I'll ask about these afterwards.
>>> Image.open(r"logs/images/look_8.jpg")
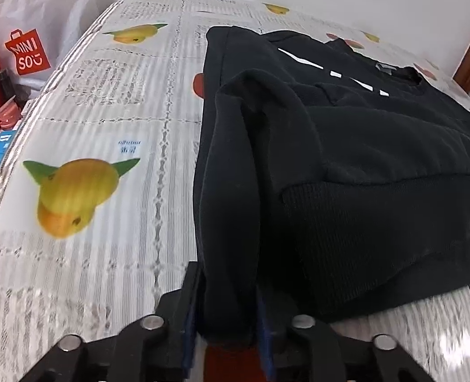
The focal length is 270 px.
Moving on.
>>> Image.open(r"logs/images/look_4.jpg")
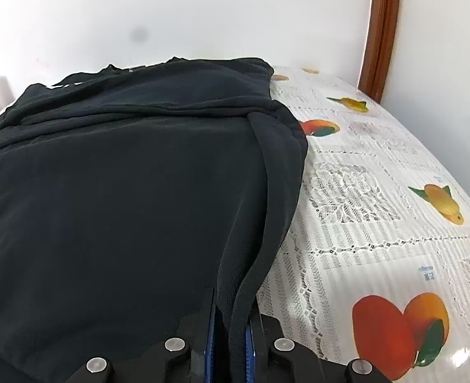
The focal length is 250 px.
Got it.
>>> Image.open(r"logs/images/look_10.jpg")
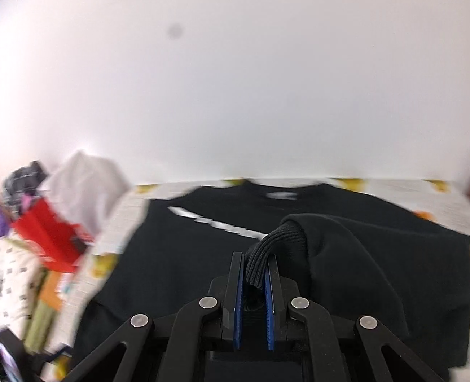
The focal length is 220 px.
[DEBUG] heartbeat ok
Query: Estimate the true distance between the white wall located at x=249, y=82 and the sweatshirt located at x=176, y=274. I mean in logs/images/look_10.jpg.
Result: 34.5 cm
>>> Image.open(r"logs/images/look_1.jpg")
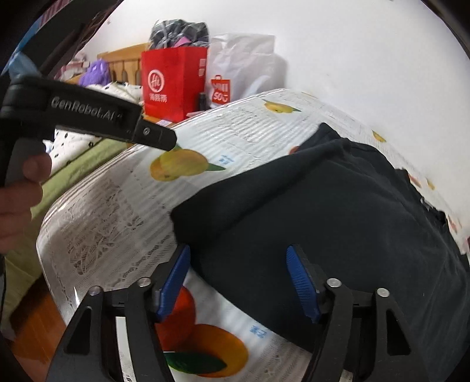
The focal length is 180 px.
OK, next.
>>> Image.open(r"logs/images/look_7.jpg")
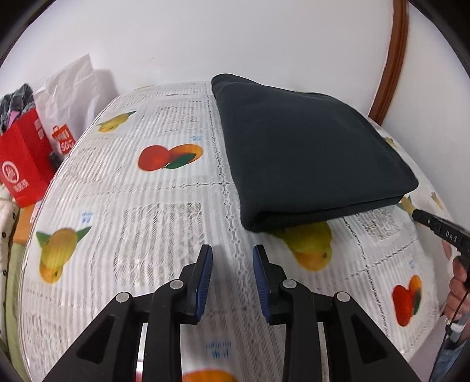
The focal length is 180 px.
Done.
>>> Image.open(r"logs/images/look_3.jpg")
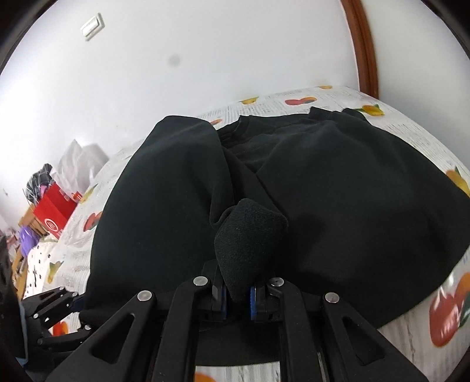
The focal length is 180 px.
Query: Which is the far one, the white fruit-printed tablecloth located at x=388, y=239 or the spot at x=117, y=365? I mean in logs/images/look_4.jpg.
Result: the white fruit-printed tablecloth located at x=388, y=239
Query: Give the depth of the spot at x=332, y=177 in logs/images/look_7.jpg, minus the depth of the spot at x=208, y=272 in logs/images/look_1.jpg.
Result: 4.1 cm
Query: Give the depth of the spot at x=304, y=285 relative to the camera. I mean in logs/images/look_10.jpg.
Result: 11.6 cm
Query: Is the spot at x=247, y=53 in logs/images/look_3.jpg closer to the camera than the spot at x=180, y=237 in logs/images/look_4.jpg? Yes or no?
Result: no
